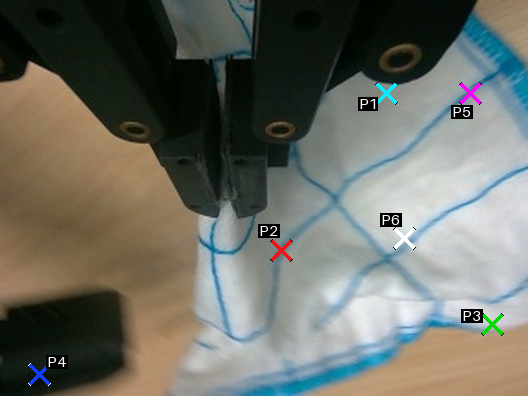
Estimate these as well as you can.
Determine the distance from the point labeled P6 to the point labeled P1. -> 7.5 centimeters
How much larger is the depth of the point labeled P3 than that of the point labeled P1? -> 5.0 centimeters
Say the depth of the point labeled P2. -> 17.7 centimeters
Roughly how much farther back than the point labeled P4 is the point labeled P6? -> 6.1 centimeters
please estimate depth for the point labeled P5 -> 14.7 centimeters
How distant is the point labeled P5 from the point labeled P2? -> 10.7 centimeters
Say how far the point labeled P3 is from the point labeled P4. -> 21.5 centimeters
